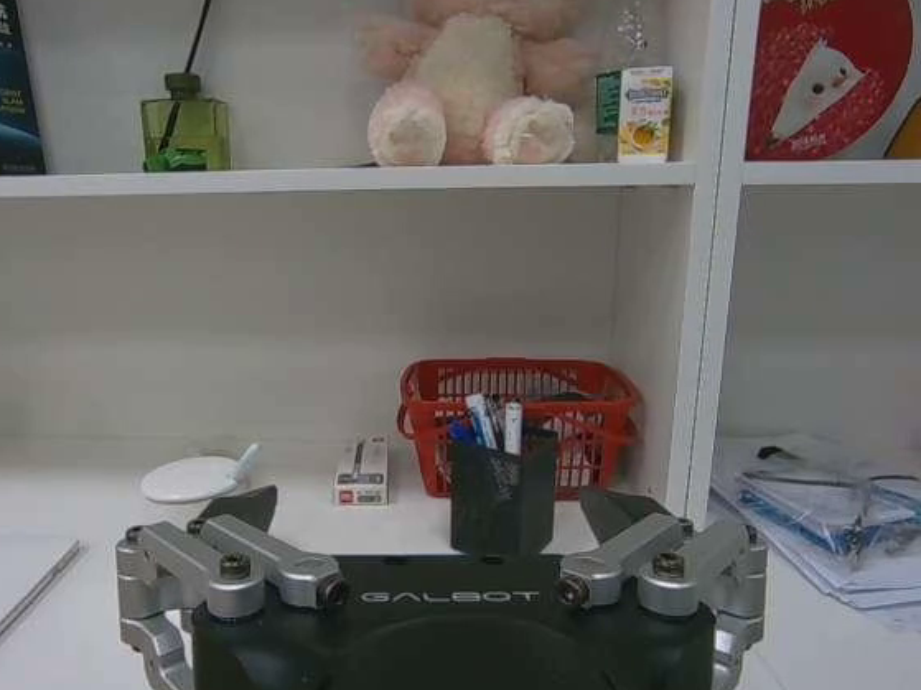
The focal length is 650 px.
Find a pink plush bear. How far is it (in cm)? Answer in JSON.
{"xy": [486, 68], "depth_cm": 63.6}
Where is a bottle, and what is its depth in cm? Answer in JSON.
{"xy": [187, 125], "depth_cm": 75.2}
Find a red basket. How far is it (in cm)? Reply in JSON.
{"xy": [593, 427], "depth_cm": 65.5}
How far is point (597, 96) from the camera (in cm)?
62.1
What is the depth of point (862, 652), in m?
0.461
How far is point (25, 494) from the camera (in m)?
0.732
